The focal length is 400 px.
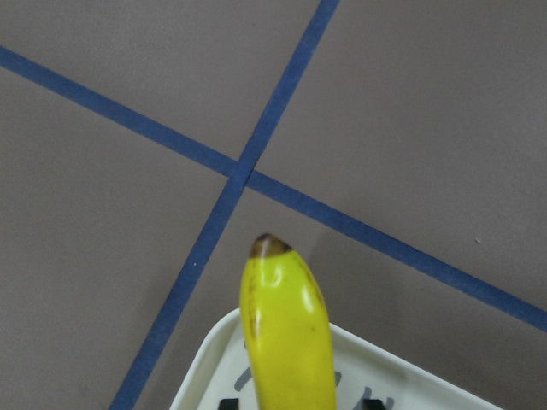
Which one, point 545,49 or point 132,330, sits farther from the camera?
point 545,49

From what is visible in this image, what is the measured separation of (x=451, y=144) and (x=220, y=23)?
0.469 feet

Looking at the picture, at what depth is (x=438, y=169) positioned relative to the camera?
213mm

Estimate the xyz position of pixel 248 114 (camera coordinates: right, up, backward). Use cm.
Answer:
(-1.4, 5.0, -21.3)

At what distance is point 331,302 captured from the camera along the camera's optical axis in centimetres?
19.9

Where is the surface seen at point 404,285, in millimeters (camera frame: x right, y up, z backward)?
(66, -40, -202)

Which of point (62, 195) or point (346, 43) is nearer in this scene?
point (62, 195)

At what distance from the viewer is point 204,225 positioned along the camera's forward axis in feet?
0.66

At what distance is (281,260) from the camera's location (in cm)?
14.2

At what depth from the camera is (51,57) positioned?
0.21 meters

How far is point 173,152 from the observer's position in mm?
207

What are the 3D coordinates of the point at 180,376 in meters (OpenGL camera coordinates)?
(-0.044, -0.081, -0.190)

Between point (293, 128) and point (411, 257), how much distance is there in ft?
0.30

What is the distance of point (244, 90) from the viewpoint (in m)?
0.21

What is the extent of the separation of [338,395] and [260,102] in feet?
0.50

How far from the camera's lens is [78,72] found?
21.2 centimetres

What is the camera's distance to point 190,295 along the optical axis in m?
0.20

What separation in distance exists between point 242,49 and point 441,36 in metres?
0.11

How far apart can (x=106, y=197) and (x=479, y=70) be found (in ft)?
0.70

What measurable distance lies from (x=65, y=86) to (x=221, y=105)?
0.273ft

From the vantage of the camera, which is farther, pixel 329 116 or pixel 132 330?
pixel 329 116
